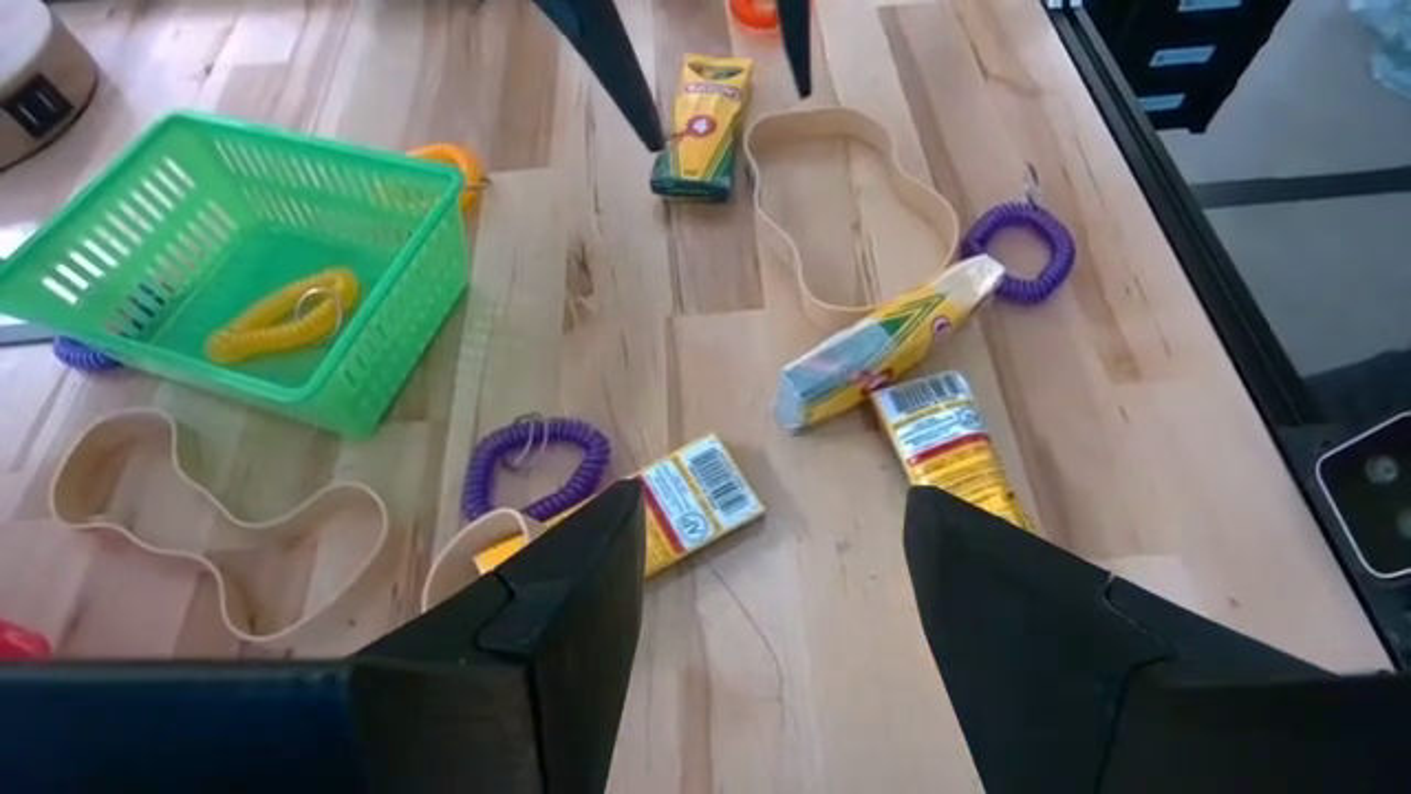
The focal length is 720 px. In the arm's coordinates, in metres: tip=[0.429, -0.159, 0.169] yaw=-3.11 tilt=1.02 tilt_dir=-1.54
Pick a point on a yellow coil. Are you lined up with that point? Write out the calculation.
Yellow coil: at (261, 334)
Where the gripper would land, going straight down: (746, 751)
Offset right in the image ≈ -0.204 m
Offset up in the image ≈ 0.160 m
Image right, in the arm's axes = (cos(yaw), sin(yaw)) = (cos(-3.11), sin(-3.11)) = (-1.000, -0.032)
Image up, in the arm's axes = (-sin(yaw), cos(yaw)) = (0.032, -1.000)
Move = offset right * image right + offset up * image up = -0.204 * (-1.000, -0.032) + 0.160 * (0.032, -1.000) = (0.209, -0.153) m
Goal = tip + move = (0.429, -0.159) + (0.209, -0.153) = (0.638, -0.312) m
Length of the move = sqrt(0.209^2 + (-0.153)^2) = 0.259 m
Lined up (within 0.02 m)? 0.259 >= 0.02, so no
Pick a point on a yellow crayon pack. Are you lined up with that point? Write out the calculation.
Yellow crayon pack: at (693, 173)
Where the gripper would land, going straight down: (746, 751)
Offset right in the image ≈ -0.020 m
Offset up in the image ≈ 0.238 m
Image right, in the arm's axes = (cos(yaw), sin(yaw)) = (cos(-3.11), sin(-3.11)) = (-1.000, -0.032)
Image up, in the arm's axes = (-sin(yaw), cos(yaw)) = (0.032, -1.000)
Move = offset right * image right + offset up * image up = -0.020 * (-1.000, -0.032) + 0.238 * (0.032, -1.000) = (0.028, -0.237) m
Goal = tip + move = (0.429, -0.159) + (0.028, -0.237) = (0.457, -0.396) m
Length of the move = sqrt(0.028^2 + (-0.237)^2) = 0.239 m
Lined up (within 0.02 m)? 0.239 >= 0.02, so no
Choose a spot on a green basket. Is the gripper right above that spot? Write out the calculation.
Green basket: at (232, 208)
Where the gripper would land, going straight down: (746, 751)
Offset right in the image ≈ -0.241 m
Offset up in the image ≈ 0.231 m
Image right, in the arm's axes = (cos(yaw), sin(yaw)) = (cos(-3.11), sin(-3.11)) = (-1.000, -0.032)
Image up, in the arm's axes = (-sin(yaw), cos(yaw)) = (0.032, -1.000)
Move = offset right * image right + offset up * image up = -0.241 * (-1.000, -0.032) + 0.231 * (0.032, -1.000) = (0.248, -0.223) m
Goal = tip + move = (0.429, -0.159) + (0.248, -0.223) = (0.677, -0.382) m
Length of the move = sqrt(0.248^2 + (-0.223)^2) = 0.334 m
Lined up (within 0.02 m)? 0.334 >= 0.02, so no
